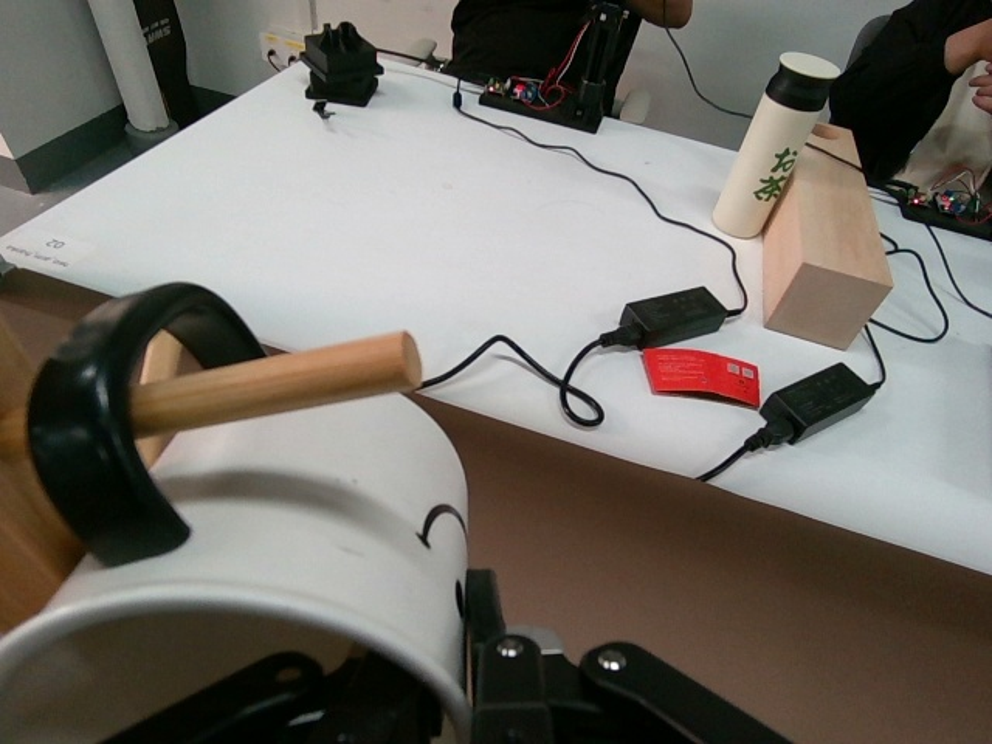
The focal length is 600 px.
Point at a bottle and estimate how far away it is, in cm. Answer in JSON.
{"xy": [771, 143], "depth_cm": 71.7}
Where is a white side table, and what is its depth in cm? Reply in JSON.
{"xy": [389, 203], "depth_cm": 74.3}
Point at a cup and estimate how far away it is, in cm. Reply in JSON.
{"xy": [234, 543], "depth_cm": 10.6}
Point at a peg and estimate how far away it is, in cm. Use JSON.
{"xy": [281, 380], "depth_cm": 9.7}
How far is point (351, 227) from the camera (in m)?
0.699
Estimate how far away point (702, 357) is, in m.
0.608
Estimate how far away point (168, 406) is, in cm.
10.1
